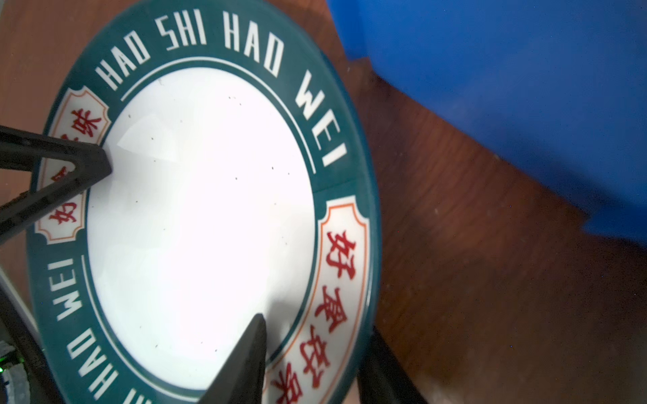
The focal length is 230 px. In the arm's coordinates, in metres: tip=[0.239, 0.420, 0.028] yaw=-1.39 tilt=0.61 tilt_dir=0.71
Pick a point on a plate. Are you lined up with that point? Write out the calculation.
Plate: at (227, 225)
Spot straight below the gripper: (308, 326)
Error right in the picture ≈ -0.039 m
Error up in the picture ≈ 0.039 m
Picture right, in the arm's axes = (cos(yaw), sin(yaw)) = (cos(-1.39), sin(-1.39)) = (0.180, -0.984)
Picture up, in the arm's axes = (-sin(yaw), cos(yaw)) = (0.984, 0.180)
Move = error right * picture right + error up * picture up = -0.039 * (0.180, -0.984) + 0.039 * (0.984, 0.180) = (0.031, 0.045) m
Goal = tip + move = (0.239, 0.420) + (0.031, 0.045) = (0.270, 0.465) m
Length of the move = sqrt(0.031^2 + 0.045^2) = 0.055 m
Lined up (within 0.02 m)? 0.055 >= 0.02, so no
